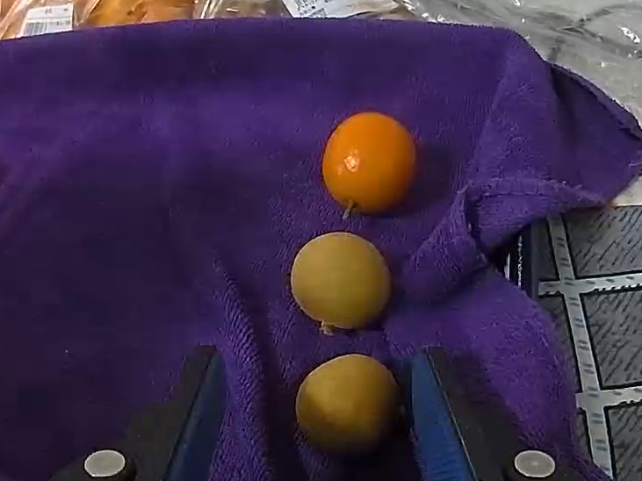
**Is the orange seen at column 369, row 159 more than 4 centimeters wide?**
Nope

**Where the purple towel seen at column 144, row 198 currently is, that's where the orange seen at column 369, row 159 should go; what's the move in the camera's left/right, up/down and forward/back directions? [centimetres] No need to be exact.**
Left 8 centimeters, down 1 centimeter and forward 3 centimeters

